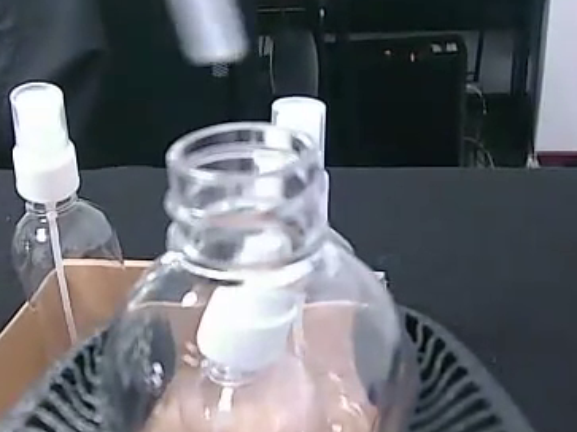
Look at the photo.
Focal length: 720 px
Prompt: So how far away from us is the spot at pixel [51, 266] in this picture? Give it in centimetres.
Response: The depth is 28.2 centimetres.

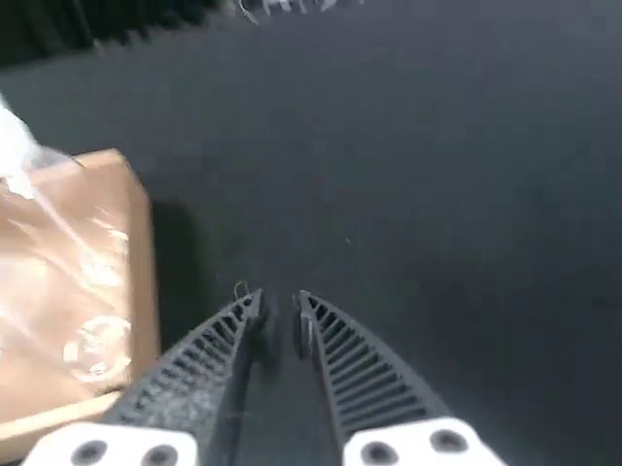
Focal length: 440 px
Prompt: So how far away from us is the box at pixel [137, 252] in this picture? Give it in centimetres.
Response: The depth is 24.7 centimetres.

